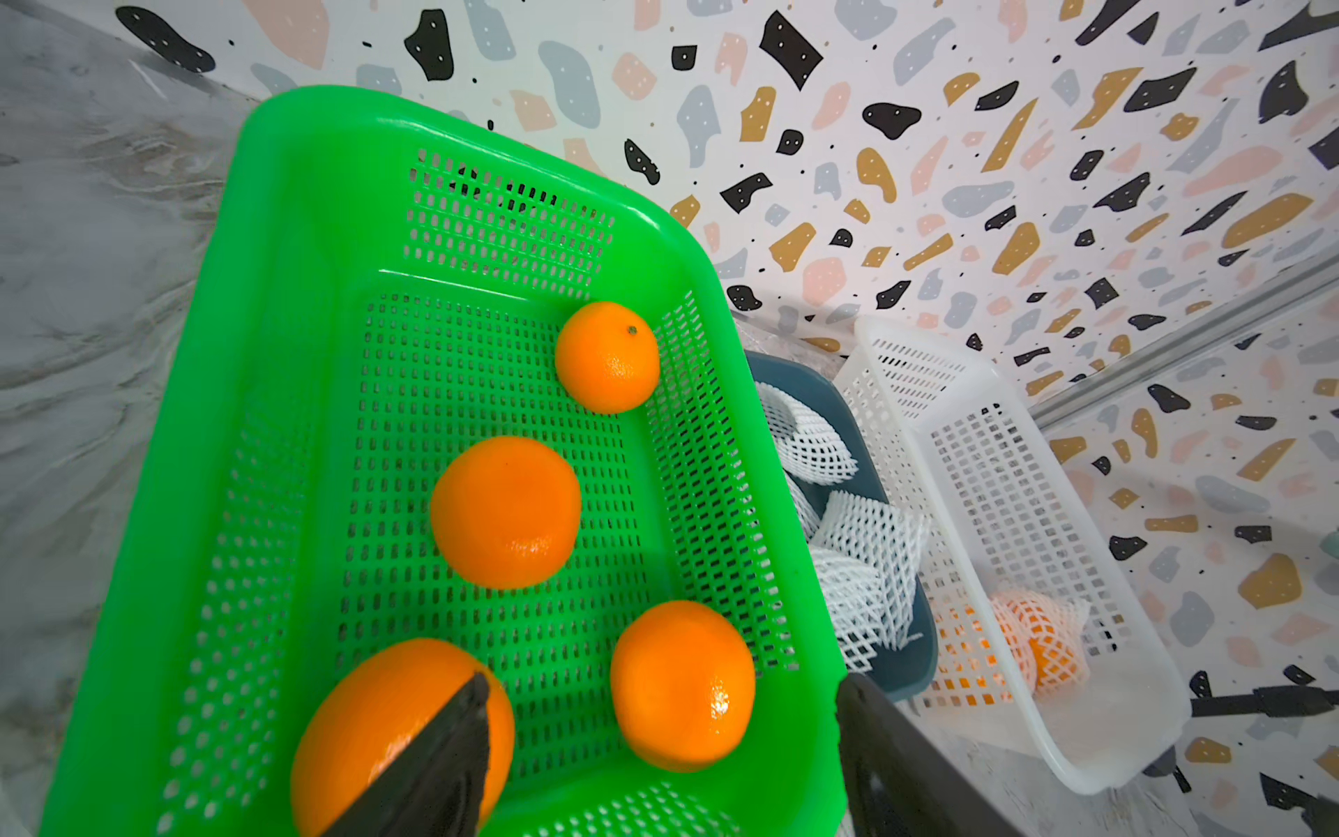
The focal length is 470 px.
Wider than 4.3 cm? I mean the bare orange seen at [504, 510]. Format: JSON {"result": true}
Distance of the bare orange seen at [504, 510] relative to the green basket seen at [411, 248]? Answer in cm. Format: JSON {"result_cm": 18.4}
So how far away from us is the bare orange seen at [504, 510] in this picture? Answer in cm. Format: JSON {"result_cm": 22.0}
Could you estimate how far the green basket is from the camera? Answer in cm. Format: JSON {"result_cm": 29.8}
